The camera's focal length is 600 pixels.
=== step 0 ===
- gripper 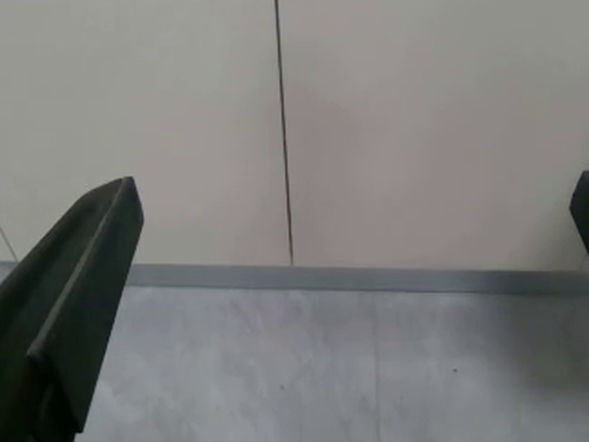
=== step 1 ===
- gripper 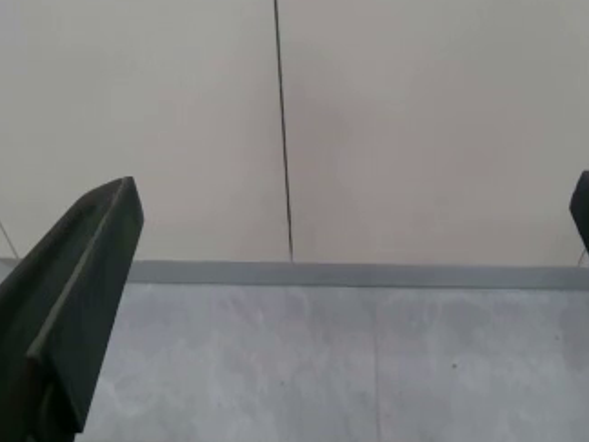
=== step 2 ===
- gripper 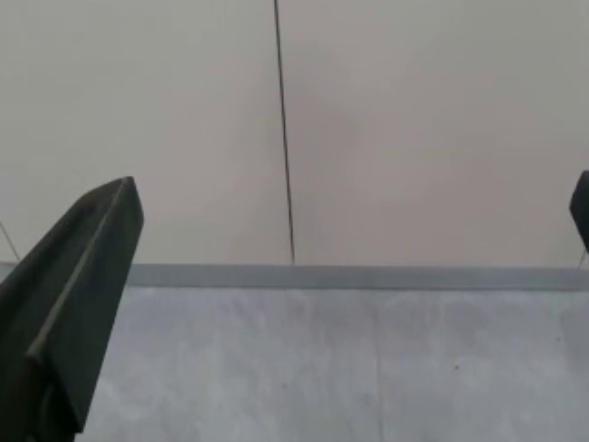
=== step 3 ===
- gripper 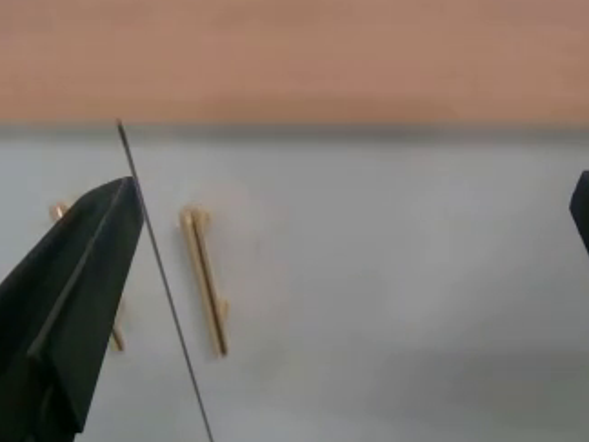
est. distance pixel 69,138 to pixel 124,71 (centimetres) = 4.9
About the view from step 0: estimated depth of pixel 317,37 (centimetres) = 61.3
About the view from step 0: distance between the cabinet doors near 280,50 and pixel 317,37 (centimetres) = 4.1
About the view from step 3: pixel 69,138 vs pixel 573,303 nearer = pixel 69,138
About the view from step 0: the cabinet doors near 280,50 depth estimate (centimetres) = 62.6
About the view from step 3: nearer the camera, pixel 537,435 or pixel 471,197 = pixel 471,197
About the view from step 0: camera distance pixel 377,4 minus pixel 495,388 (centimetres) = -26.8
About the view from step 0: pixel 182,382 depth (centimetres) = 88.2
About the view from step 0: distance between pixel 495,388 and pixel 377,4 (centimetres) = 57.0
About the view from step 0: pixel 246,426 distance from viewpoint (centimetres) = 82.9
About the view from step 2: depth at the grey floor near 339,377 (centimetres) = 88.0
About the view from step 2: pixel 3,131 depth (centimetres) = 72.2
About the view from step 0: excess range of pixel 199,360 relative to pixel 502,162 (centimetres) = 19.0
